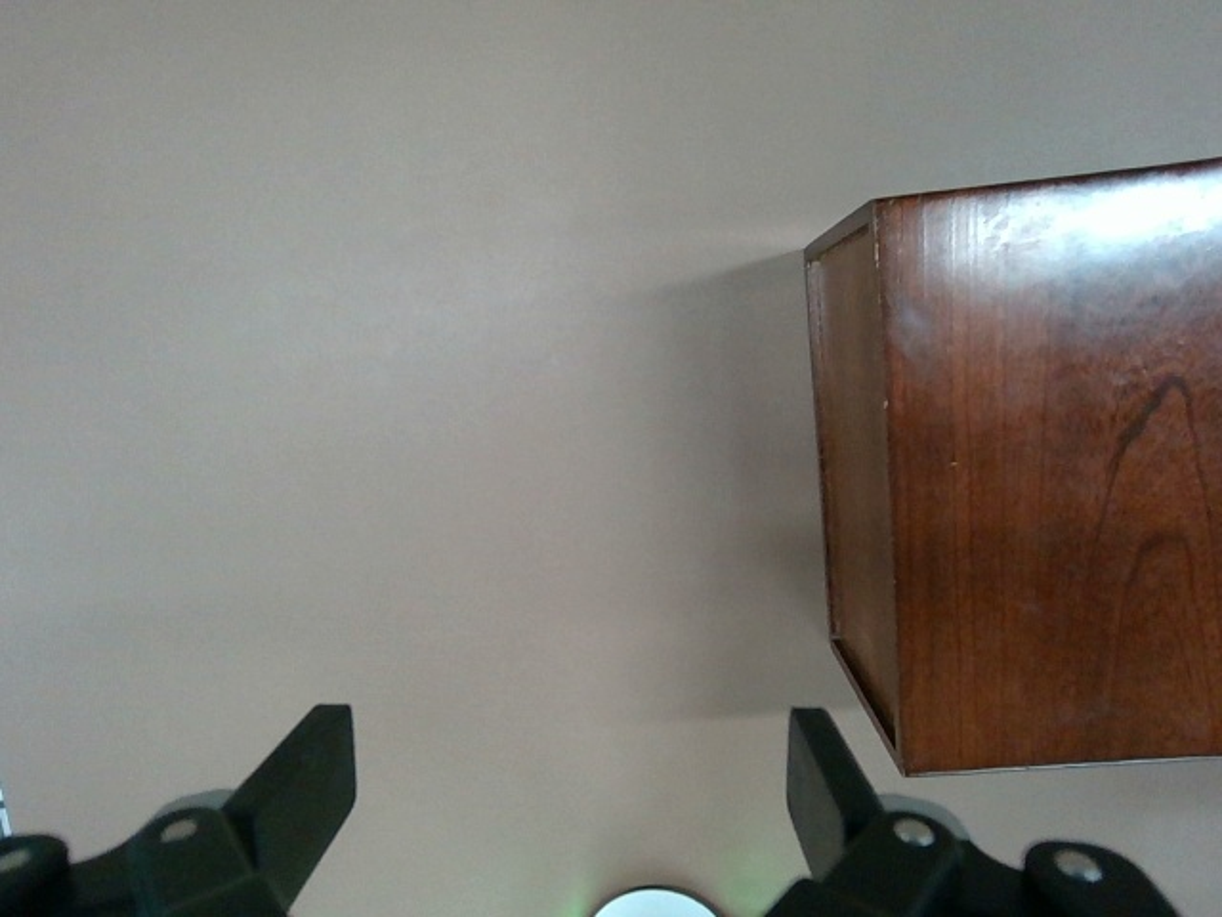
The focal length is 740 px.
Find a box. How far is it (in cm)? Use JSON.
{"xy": [1049, 459], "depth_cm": 41.7}
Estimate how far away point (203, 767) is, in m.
0.72
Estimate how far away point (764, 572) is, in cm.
65.5
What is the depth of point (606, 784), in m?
0.70
